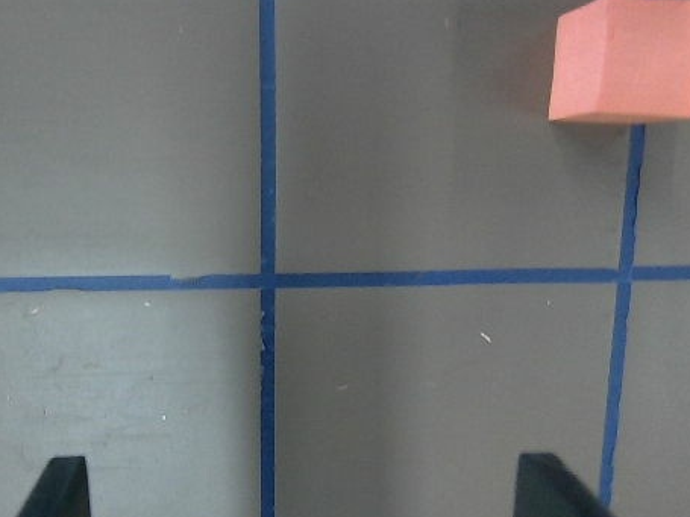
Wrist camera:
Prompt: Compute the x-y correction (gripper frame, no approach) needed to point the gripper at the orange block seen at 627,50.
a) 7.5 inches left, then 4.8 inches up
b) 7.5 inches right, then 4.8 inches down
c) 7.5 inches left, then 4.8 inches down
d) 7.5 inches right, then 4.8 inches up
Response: d

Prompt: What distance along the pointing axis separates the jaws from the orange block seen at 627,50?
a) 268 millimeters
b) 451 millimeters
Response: a

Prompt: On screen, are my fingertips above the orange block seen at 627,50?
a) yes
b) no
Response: b

